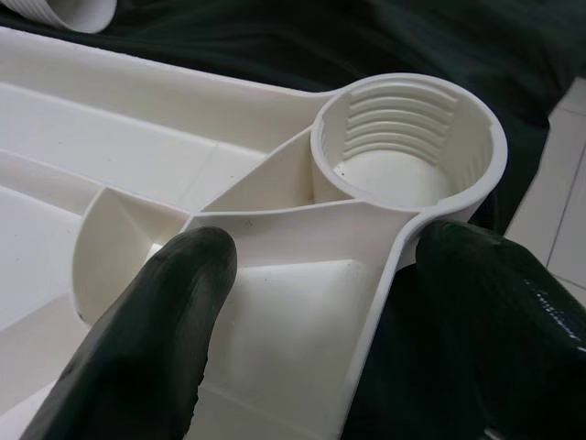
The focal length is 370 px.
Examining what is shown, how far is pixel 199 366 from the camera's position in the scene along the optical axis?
7.2 cm

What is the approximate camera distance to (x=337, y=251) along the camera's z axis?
0.119 meters

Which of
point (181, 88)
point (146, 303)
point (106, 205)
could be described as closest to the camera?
point (146, 303)

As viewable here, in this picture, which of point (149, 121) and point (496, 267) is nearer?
point (496, 267)

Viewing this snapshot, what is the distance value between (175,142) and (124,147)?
0.023 metres

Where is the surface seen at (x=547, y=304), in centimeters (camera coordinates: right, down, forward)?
(4.0, 1.4, 6.0)

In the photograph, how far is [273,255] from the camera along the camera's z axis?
12.3 cm

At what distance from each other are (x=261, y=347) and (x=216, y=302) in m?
0.035

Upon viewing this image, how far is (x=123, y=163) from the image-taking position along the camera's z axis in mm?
158

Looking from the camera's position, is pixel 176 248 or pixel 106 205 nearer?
pixel 176 248

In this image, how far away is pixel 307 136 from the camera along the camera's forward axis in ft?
0.482

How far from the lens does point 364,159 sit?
0.137 metres

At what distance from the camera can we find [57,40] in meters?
0.172

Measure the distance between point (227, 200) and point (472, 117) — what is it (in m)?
0.081

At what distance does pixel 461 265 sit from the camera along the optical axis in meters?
0.078

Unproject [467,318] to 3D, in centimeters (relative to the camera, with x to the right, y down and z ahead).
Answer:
(3.2, 1.9, 7.1)

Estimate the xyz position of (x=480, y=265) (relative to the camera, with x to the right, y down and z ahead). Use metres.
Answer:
(0.035, 0.009, 0.073)

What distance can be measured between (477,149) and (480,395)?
7.4 centimetres

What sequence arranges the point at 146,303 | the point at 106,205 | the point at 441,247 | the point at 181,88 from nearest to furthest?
the point at 146,303 → the point at 441,247 → the point at 106,205 → the point at 181,88

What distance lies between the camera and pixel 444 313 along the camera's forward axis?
7.9 centimetres

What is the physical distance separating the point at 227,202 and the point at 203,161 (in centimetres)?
3.9

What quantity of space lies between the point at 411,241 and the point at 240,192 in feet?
0.193

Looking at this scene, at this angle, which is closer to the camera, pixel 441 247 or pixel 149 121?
pixel 441 247
